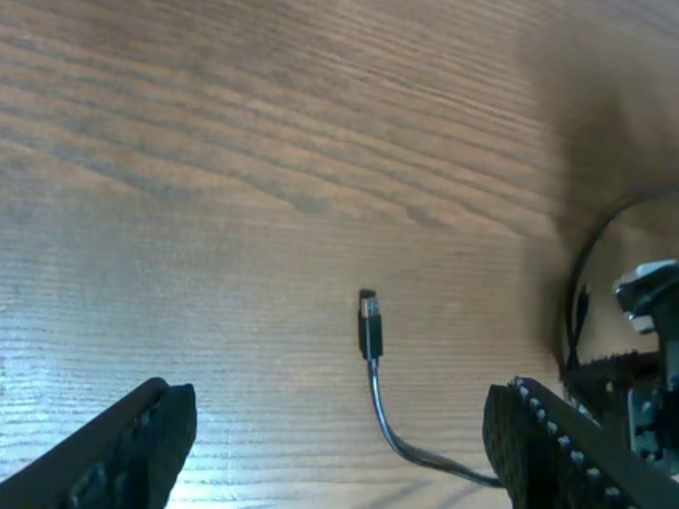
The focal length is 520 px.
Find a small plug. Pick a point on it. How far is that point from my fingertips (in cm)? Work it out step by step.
Where the fingertips would meet: pixel (338, 408), depth ≈ 9.5 cm
Small plug: pixel (369, 319), depth ≈ 33.5 cm
Forward = object depth - fingertip depth = 33.5 - 9.5 = 24.0 cm
Right of the fingertips ≈ 1.7 cm
Down from the fingertips ≈ 2.7 cm
Distance = sqrt(forward^2 + right^2 + down^2) = sqrt(24.0^2 + 1.7^2 + 2.7^2) = 24.2 cm
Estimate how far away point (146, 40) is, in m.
0.27
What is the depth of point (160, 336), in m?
0.29
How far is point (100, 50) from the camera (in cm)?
26.5
